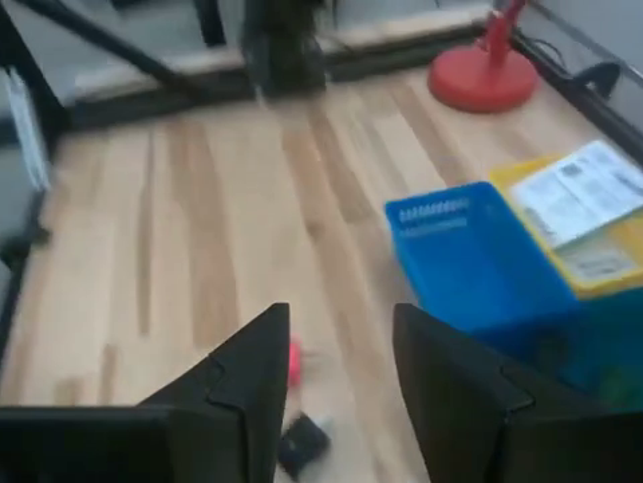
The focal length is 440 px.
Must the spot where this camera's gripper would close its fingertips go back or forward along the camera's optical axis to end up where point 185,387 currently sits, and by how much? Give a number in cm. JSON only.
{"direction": "back", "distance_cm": 4.6}

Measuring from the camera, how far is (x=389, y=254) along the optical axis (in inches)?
18.36

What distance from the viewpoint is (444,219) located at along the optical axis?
1.511 ft

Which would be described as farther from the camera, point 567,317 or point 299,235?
point 299,235

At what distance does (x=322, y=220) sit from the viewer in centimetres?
50.1

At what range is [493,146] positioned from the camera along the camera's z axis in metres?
0.567

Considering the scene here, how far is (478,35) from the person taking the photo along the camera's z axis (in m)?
0.740

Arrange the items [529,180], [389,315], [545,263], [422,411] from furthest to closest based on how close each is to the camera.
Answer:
[529,180]
[389,315]
[545,263]
[422,411]

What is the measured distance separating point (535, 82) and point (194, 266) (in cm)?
53.1

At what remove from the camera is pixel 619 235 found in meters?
0.434

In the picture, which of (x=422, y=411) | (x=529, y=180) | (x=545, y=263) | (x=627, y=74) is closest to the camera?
(x=422, y=411)

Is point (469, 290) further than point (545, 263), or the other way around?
point (469, 290)

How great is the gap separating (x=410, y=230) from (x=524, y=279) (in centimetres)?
11.7

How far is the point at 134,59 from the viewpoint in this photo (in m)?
0.593

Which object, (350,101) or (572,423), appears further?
(350,101)

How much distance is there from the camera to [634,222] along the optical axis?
423mm

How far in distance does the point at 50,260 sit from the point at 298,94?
417 mm

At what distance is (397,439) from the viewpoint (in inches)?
13.68

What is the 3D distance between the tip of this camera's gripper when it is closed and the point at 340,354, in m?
0.299

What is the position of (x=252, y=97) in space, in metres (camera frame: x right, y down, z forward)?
(-0.107, -0.222, 0.669)

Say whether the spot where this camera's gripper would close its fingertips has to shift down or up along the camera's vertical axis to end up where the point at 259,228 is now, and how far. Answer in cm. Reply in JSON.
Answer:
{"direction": "up", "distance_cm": 3.4}

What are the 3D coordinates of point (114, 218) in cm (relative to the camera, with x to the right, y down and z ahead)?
(-25.5, -2.9, 52.3)

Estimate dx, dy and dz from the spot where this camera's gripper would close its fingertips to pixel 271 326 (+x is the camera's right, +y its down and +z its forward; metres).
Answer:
(-0.016, -0.002, -0.021)

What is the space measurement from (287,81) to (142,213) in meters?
0.302

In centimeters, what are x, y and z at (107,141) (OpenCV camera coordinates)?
(-31.6, -14.7, 62.7)

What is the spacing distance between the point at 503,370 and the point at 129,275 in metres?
0.461

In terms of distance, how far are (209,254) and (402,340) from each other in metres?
0.406
